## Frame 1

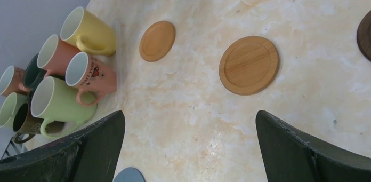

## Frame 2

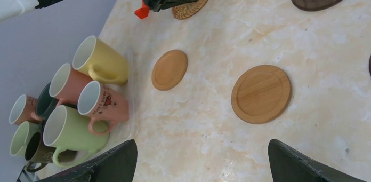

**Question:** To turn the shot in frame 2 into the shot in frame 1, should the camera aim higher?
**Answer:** no

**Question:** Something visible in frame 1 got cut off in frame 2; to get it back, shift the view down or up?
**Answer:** down

